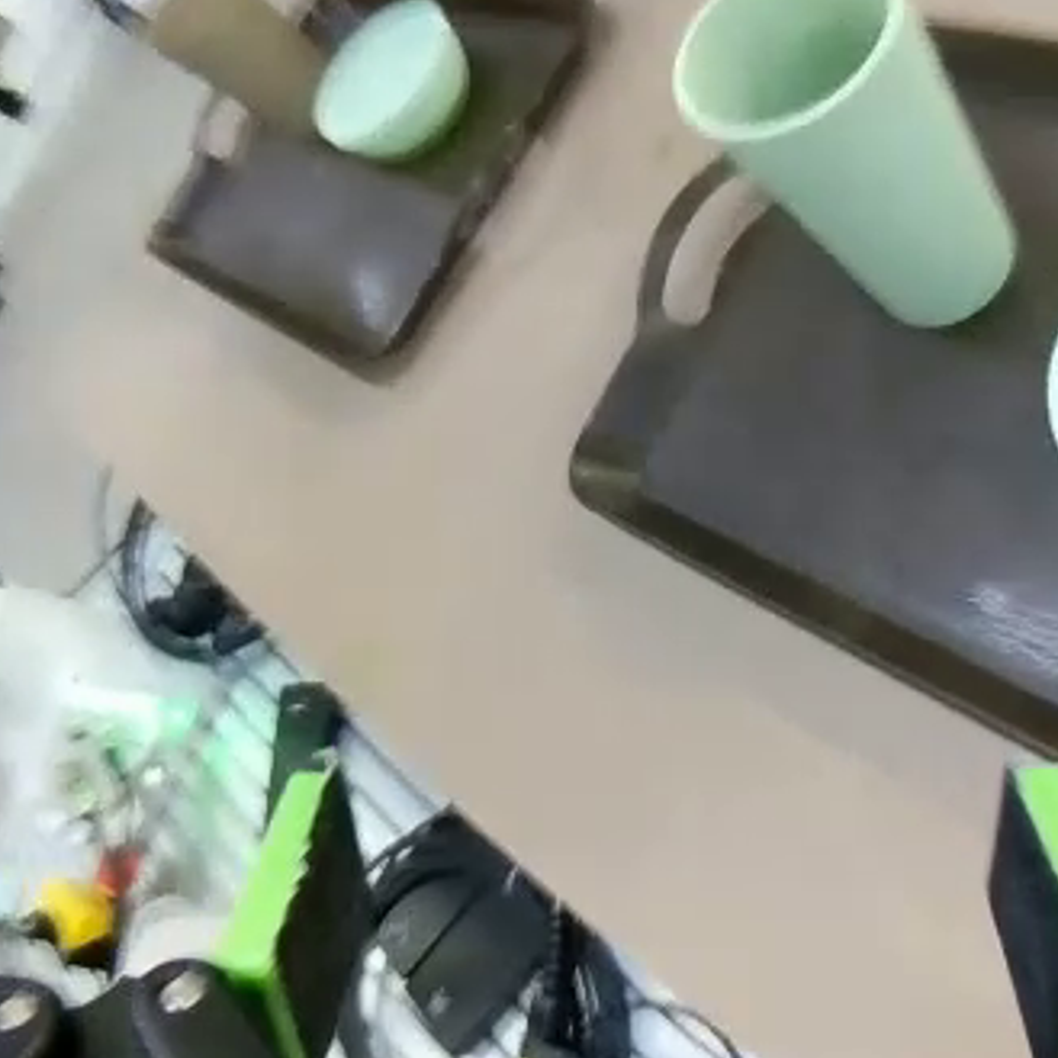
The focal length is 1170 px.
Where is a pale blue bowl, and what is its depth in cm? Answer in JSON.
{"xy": [393, 88], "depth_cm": 71.9}
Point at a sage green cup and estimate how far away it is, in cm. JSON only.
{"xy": [908, 210], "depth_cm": 41.5}
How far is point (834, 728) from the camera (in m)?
0.460
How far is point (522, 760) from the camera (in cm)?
53.6
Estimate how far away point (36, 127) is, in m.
3.825
